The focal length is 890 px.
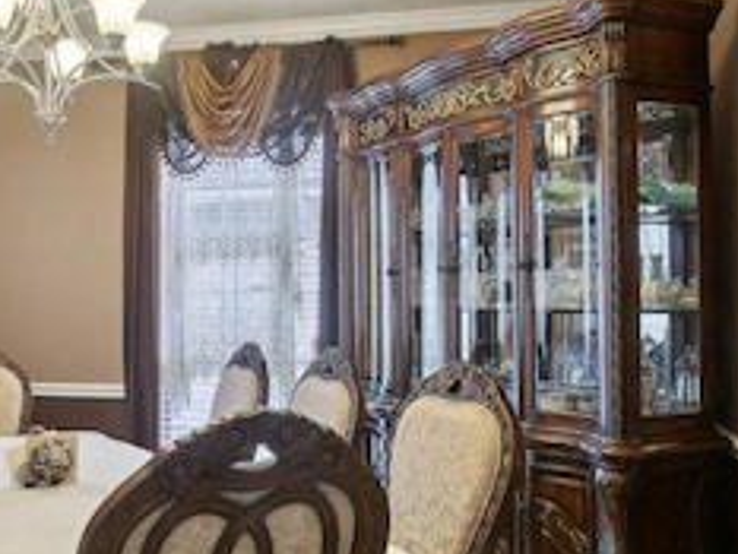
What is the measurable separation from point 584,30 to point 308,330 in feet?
6.54

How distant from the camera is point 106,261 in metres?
4.36

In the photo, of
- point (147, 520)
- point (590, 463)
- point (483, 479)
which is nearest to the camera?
point (147, 520)

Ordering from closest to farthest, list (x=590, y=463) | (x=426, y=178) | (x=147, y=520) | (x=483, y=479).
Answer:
1. (x=147, y=520)
2. (x=483, y=479)
3. (x=590, y=463)
4. (x=426, y=178)

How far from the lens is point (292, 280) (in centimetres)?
421

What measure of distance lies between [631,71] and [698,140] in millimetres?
327

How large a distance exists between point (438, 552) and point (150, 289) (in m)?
2.50

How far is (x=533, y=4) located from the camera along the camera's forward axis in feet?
13.1

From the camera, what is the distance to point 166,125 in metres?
4.25

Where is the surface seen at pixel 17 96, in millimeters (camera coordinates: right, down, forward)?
(-1779, -900, 4415)

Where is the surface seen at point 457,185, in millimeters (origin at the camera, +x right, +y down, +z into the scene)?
(298, -317, 3214)

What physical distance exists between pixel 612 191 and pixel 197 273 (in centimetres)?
227

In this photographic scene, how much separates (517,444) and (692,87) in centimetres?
130

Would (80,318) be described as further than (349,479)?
Yes

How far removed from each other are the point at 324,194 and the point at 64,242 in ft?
4.42

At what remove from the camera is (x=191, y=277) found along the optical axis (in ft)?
14.1

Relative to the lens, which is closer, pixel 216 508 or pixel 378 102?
pixel 216 508

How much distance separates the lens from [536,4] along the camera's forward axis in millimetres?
3992

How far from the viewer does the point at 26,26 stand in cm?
271

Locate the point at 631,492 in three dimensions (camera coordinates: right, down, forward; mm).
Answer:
(734, 617, 2572)

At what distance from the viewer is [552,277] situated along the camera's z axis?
2.95 metres

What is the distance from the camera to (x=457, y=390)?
233 cm

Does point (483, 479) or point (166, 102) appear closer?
point (483, 479)
